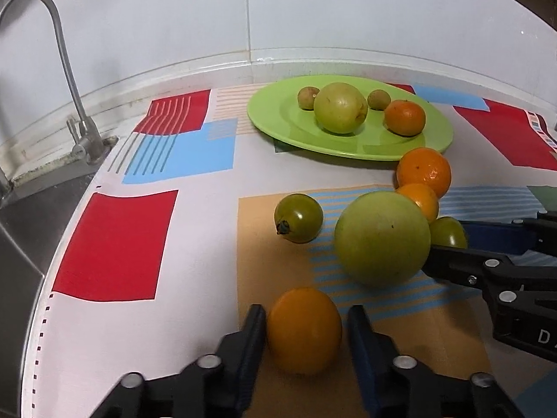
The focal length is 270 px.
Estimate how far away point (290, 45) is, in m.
0.29
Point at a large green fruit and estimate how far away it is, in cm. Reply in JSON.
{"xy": [383, 232], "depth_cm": 11.1}
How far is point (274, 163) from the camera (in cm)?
21.2
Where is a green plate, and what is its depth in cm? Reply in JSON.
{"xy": [274, 110], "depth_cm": 25.1}
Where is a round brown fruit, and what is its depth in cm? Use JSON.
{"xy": [305, 96], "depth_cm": 25.6}
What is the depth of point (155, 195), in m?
0.19
